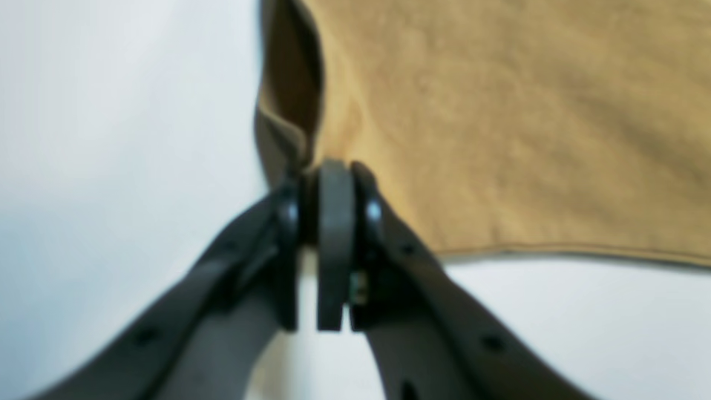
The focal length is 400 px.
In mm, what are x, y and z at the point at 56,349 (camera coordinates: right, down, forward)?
(-109, 55, 135)

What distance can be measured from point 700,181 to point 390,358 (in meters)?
0.180

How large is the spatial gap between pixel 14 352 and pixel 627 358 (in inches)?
9.60

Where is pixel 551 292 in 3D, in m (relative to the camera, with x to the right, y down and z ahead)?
(0.081, 0.039, 0.176)

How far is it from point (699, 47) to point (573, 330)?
136mm

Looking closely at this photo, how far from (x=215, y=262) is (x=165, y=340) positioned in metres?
0.022

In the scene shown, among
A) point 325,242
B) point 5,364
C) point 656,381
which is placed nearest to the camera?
point 325,242

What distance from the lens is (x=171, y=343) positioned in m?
0.058

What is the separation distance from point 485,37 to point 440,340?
14.9cm

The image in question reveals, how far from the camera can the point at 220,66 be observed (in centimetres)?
14.1

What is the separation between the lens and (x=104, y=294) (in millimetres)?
138

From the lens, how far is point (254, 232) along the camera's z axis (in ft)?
0.292

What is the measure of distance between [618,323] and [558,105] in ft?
0.316

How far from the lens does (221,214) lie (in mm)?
144

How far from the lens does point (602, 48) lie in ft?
0.608

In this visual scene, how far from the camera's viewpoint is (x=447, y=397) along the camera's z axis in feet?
0.211

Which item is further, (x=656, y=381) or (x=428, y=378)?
(x=656, y=381)

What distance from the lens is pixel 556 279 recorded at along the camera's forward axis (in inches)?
6.94

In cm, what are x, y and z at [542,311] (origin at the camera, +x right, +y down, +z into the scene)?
(7.7, 4.7, 17.5)

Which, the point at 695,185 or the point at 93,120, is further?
the point at 695,185

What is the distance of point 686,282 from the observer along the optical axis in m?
0.185

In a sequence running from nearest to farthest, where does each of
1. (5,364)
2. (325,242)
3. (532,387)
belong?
(532,387)
(325,242)
(5,364)

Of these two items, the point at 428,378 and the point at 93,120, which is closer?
the point at 428,378
